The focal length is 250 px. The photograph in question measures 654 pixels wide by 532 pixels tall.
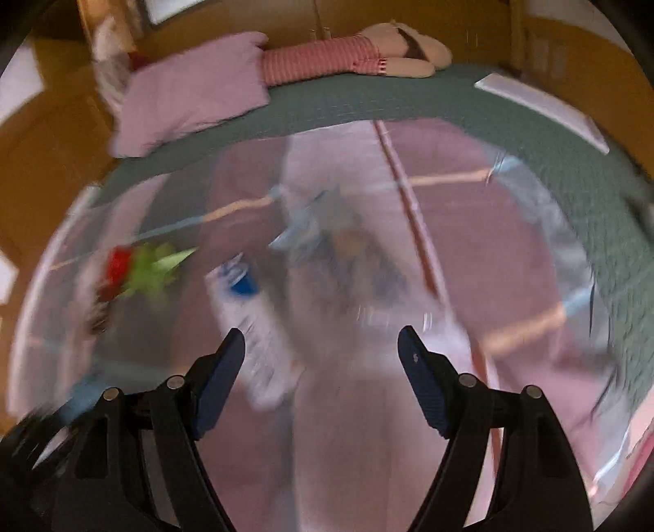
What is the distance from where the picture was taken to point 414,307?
0.577 feet

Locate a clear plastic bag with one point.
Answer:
(343, 254)

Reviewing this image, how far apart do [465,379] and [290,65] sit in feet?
2.926

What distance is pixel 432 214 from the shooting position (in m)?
0.241

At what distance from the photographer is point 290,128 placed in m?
0.424

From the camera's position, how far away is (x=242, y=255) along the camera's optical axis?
248 millimetres

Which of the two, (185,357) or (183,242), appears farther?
(183,242)

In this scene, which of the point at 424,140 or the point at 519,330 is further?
the point at 424,140

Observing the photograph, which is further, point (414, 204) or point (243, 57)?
point (243, 57)

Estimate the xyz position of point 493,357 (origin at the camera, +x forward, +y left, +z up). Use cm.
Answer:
(14.9, -12.7, -6.9)

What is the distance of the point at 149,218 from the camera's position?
0.342 metres

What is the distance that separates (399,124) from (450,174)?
0.489 ft

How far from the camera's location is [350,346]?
18.1 cm

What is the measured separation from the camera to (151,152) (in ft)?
1.855

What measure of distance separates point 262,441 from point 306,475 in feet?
0.134

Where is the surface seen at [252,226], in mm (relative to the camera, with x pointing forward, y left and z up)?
(274, 81, 44)

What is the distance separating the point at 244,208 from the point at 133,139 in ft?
2.044

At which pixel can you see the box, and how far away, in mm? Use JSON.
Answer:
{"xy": [249, 310], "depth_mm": 188}

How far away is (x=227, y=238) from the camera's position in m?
0.271
